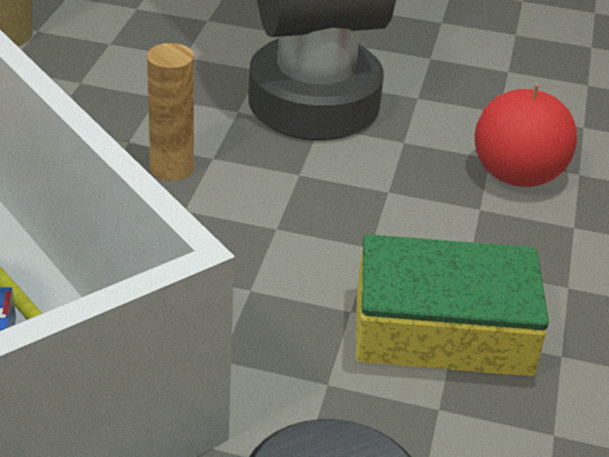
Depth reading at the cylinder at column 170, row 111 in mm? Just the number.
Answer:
708
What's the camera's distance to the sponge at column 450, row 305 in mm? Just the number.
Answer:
604
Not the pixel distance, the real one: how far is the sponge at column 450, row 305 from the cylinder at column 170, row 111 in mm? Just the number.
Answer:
220
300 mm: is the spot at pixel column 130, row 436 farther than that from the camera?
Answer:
Yes
